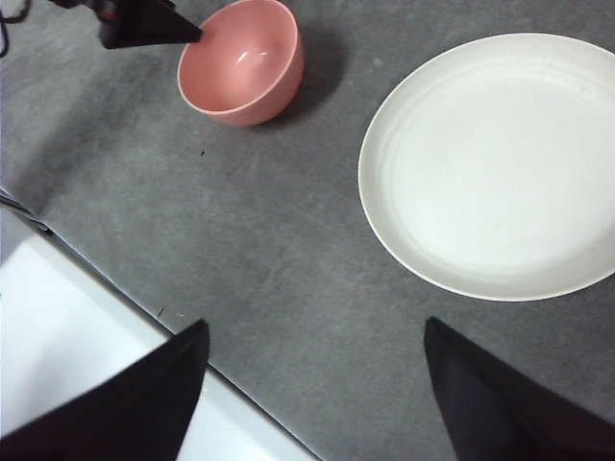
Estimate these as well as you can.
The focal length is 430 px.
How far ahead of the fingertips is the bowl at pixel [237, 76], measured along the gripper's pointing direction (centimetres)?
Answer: 35.2 cm.
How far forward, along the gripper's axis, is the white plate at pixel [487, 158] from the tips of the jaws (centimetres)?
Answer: 21.2 cm.
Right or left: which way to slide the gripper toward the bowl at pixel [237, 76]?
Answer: Left.
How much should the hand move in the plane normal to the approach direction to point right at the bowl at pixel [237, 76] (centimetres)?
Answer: 7.7 cm left / 5.8 cm up.
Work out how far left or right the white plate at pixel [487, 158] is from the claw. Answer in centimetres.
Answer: 12.6 cm right.
